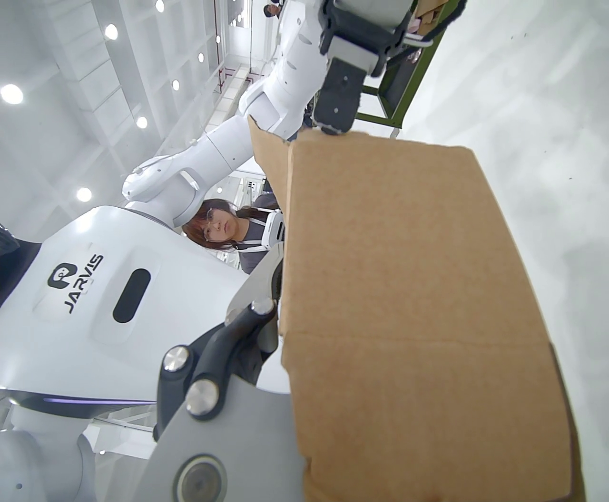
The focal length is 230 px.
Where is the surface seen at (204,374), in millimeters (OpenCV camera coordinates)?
(-25, 36, 61)

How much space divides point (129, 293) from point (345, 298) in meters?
0.32

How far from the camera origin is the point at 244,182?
6024mm

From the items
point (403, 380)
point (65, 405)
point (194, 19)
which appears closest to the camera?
point (403, 380)

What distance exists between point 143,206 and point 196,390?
17.96 inches

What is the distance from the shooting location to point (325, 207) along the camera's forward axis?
7.8 cm

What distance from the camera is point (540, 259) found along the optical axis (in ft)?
0.70

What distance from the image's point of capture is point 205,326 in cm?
32.4

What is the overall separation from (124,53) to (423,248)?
5735mm

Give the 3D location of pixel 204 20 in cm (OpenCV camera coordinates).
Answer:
(-215.5, -526.5, 503.9)

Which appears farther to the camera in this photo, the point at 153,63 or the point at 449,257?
the point at 153,63

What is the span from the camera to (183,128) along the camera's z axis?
534.9cm

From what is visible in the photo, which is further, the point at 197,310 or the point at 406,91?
the point at 406,91

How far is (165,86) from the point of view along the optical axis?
4.64 metres

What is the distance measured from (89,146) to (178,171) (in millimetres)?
4842

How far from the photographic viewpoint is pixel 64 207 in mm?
3444

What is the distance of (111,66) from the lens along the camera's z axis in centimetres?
358.7

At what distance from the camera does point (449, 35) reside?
1.282ft

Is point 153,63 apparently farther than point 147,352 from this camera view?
Yes

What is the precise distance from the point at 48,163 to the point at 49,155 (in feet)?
0.40

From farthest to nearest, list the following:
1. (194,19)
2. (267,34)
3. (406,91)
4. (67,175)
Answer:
(267,34), (194,19), (67,175), (406,91)

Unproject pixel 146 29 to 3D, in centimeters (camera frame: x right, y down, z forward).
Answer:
(-274.3, -390.2, 383.8)

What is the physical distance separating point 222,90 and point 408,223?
24.490ft
